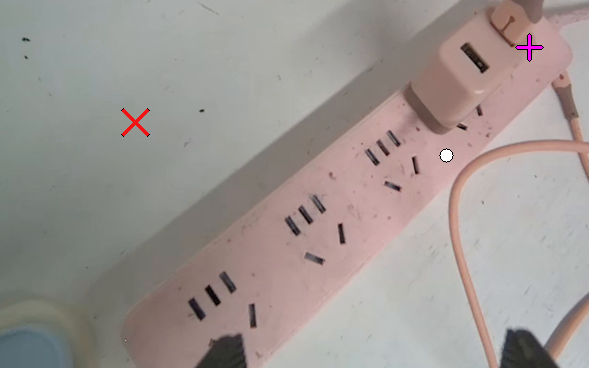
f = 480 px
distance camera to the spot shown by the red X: 228 millimeters
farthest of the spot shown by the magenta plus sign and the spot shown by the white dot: The spot shown by the white dot
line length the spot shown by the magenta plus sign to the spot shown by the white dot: 57 millimeters
